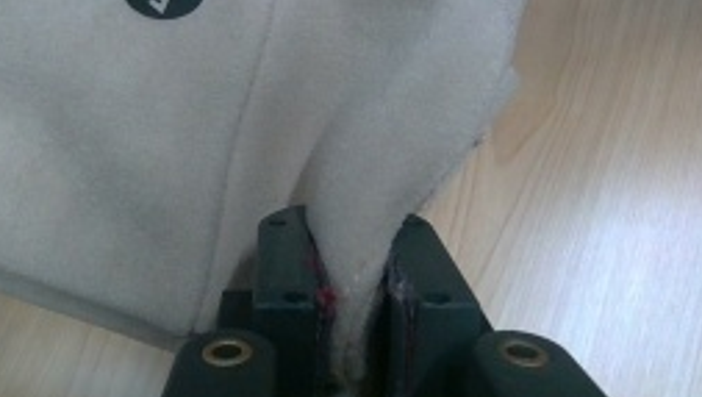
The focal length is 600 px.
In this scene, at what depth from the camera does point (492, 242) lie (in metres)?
0.226

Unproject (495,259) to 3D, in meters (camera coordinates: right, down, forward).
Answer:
(0.051, 0.022, 0.224)

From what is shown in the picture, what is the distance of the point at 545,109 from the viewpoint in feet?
0.810

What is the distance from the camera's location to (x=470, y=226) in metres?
0.229

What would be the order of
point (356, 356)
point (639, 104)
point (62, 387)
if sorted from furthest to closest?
point (639, 104), point (62, 387), point (356, 356)

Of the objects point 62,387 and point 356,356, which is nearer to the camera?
point 356,356

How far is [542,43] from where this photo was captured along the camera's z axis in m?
0.259

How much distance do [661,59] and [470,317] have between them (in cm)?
21.7

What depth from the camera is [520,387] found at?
0.217 ft

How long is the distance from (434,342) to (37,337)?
193 mm

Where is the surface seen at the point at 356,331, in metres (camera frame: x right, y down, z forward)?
(0.001, 0.021, 0.093)

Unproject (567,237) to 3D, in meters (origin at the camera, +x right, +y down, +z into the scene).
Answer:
(0.077, 0.014, 0.226)

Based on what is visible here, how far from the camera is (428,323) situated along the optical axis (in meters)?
0.075

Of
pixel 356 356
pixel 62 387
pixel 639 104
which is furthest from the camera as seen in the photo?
pixel 639 104

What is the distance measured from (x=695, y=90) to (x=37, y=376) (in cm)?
27.2

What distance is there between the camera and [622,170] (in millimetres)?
236

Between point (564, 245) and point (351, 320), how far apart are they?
0.153 metres

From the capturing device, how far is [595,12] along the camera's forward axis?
26.4 cm

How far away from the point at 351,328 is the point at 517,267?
142mm

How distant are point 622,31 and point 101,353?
241mm

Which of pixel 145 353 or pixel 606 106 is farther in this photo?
pixel 606 106

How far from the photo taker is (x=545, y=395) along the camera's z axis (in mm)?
65
